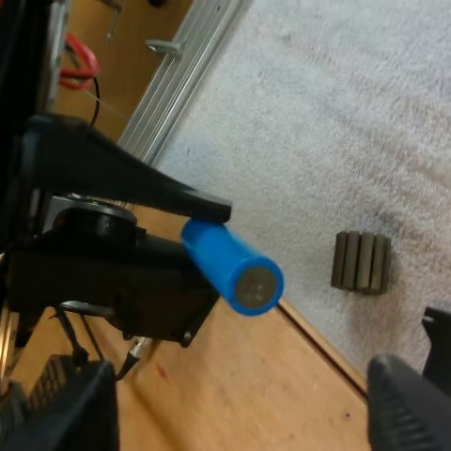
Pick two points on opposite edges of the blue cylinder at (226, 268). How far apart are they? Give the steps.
Real size ≈ 1.7 cm
Opposite edges: (214, 286), (245, 244)
Size in pixels = √((245 − 214)² + (286 − 244)²) = 52 px
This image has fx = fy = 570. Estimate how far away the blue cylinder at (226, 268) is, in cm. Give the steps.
Distance = focal length × real size / size in pixels = 570 × 1.7 / 52 = 18.6 cm
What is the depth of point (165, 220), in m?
0.650
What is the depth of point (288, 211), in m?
0.516
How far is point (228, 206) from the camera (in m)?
0.211
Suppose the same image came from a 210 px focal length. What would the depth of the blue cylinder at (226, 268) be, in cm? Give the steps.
Distance = focal length × real size / size in pixels = 210 × 1.7 / 52 = 6.9 cm
